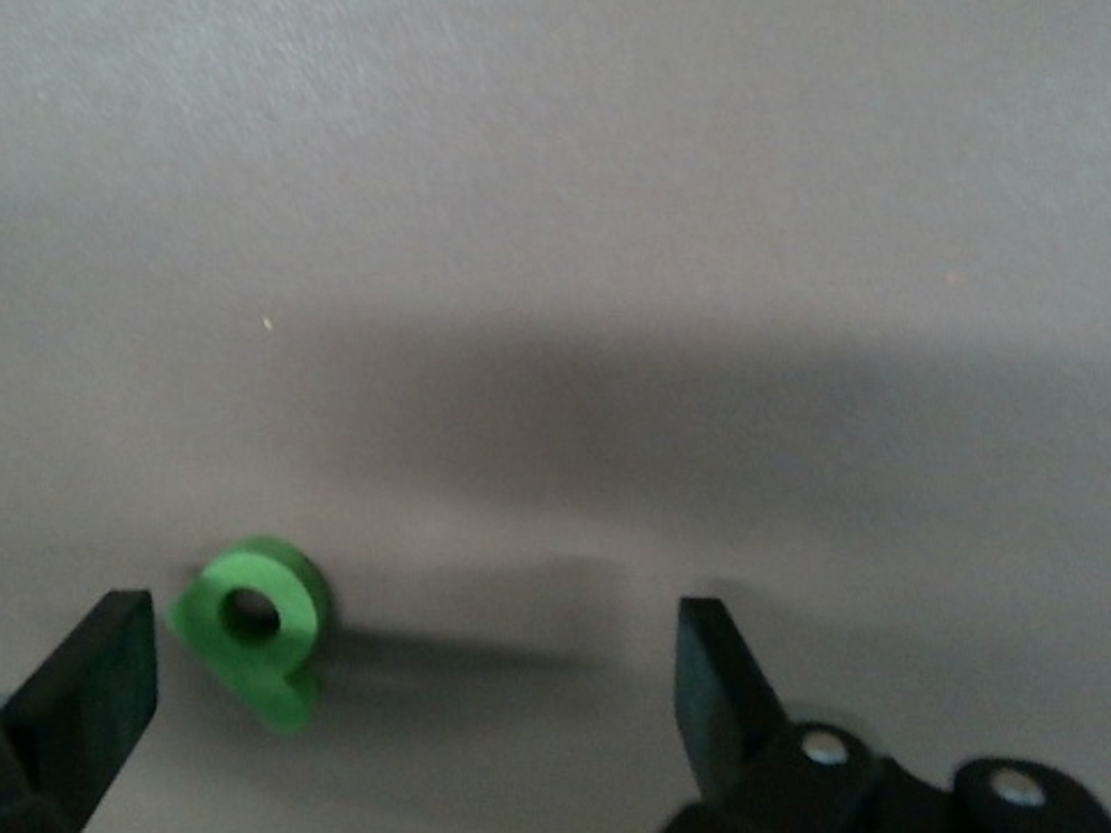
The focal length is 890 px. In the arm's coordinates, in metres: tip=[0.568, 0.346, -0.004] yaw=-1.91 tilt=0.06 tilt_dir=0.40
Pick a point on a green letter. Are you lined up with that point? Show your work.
Green letter: pixel (258, 622)
Going straight down, the gripper lands at: (423, 614)
Offset right in the image ≈ -0.030 m
Offset up in the image ≈ -0.001 m
Image right, in the arm's axes = (cos(yaw), sin(yaw)) = (cos(-1.91), sin(-1.91)) = (-0.333, -0.943)
Image up, in the arm's axes = (-sin(yaw), cos(yaw)) = (0.943, -0.333)
Move = offset right × image right + offset up × image up = -0.030 × (-0.333, -0.943) + (-0.001) × (0.943, -0.333) = (0.009, 0.029) m
Goal = tip + move = (0.568, 0.346) + (0.009, 0.029) = (0.577, 0.375) m
Distance to move = √(0.009² + 0.029²) = 0.030 m
Lined up (within 0.02 m)? 0.030 ≥ 0.02, so no
